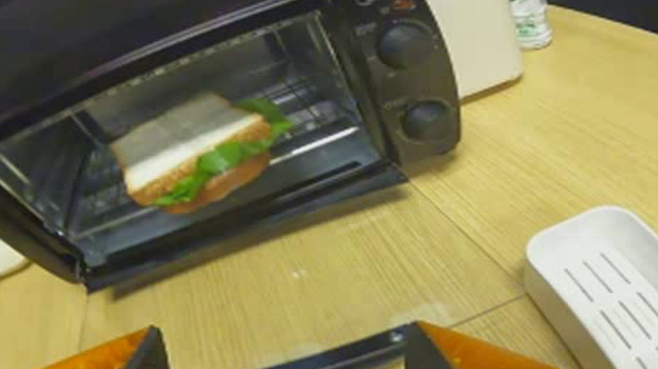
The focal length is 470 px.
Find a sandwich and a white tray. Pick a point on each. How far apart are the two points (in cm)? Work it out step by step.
Sandwich: at (190, 153), depth ≈ 32.9 cm
White tray: at (642, 318), depth ≈ 18.6 cm
Gap across the image ≈ 28.2 cm
Depth gap = 32.9 - 18.6 = 14.3 cm
Straight-line distance = √(gap across the image² + depth gap²) = √(28.2² + 14.3²) = 31.6 cm
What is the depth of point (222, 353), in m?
0.29
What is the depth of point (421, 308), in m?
0.27
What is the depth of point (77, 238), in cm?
35.5
